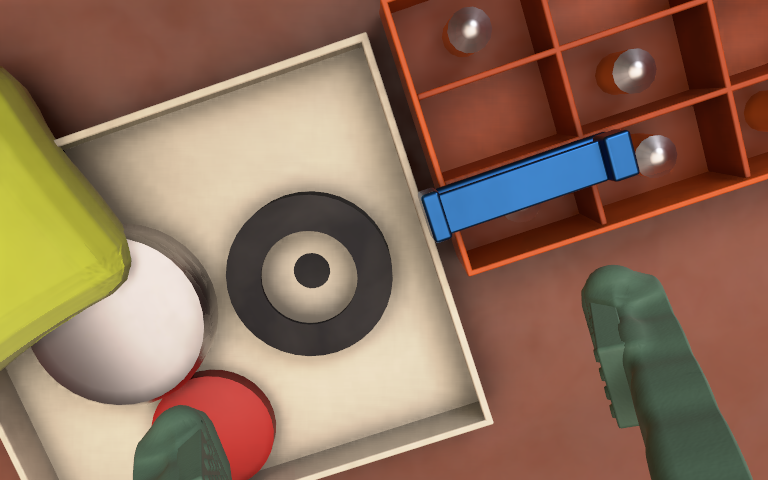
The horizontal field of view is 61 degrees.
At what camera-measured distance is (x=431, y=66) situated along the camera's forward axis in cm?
34.9

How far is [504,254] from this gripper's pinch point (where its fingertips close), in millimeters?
179

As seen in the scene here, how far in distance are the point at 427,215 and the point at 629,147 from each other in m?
0.097

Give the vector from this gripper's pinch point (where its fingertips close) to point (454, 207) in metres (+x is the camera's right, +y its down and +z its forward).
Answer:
(0.028, -0.051, 0.135)

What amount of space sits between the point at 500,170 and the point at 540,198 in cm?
2.4

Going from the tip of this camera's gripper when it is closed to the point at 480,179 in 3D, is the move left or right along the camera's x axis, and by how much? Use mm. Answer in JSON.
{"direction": "right", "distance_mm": 42}

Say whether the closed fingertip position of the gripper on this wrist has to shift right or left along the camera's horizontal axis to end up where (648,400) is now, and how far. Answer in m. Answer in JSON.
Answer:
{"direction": "right", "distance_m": 0.039}

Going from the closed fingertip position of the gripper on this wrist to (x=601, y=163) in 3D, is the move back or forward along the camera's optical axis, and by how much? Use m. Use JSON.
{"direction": "forward", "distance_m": 0.136}

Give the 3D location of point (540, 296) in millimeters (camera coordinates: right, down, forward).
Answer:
(90, 33, 379)

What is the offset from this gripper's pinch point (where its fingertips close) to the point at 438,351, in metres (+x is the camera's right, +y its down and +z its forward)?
(0.027, 0.029, 0.211)

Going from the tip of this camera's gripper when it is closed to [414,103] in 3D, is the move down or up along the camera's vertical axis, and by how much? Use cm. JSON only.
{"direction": "up", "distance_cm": 10.1}

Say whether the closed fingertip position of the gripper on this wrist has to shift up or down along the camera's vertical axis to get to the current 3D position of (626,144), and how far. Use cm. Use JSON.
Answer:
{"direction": "up", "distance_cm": 7.9}

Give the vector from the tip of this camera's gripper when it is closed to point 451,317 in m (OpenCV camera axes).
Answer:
(0.032, 0.006, 0.185)

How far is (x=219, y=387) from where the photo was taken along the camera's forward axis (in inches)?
14.54

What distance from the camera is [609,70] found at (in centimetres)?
33.0

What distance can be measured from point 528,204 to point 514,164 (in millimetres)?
22

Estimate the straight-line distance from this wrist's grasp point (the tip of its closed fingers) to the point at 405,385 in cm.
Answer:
22.0

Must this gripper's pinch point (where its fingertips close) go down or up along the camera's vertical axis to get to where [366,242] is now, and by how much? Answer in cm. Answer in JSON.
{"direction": "up", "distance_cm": 3.4}

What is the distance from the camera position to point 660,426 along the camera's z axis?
0.329 ft

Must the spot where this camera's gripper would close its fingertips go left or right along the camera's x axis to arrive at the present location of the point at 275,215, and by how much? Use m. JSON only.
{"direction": "left", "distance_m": 0.062}
